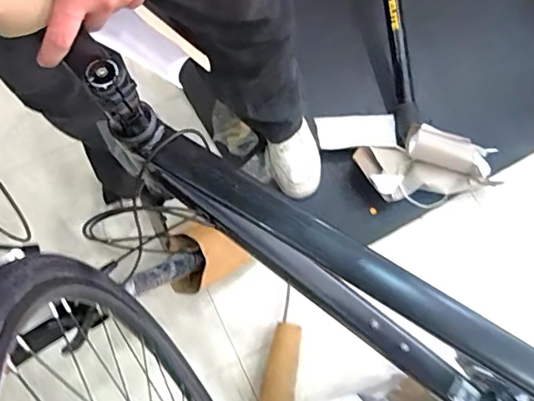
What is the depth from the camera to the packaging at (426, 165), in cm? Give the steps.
Edges: (376, 191), (496, 149)
Real span parallel to the image plane ≈ 26.4 cm
Apparent span = sqrt((496 - 376)^2 + (191 - 149)^2) = 127 px
Focal length ≈ 500 px
Distance from the camera = focal length * real span / apparent span = 500 * 26.4 / 127 = 103.9 cm
